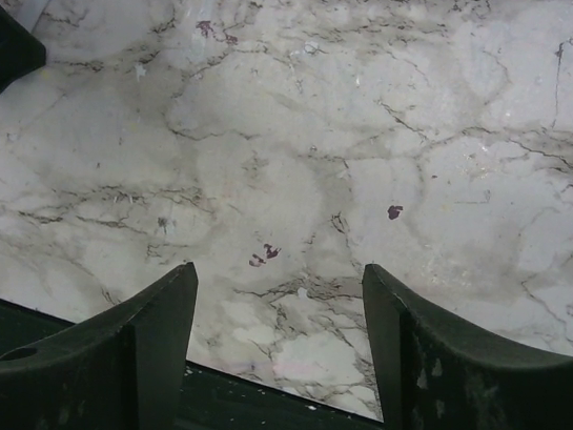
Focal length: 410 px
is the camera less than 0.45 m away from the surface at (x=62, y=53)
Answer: Yep
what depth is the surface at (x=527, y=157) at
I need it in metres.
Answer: Approximately 0.229 m.
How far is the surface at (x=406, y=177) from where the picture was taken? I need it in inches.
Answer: Looks like 9.4 in.
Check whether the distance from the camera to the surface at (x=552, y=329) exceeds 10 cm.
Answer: Yep
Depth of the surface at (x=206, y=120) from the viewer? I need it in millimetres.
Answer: 246 mm.
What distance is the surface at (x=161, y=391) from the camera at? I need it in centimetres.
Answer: That's 10.9 cm.
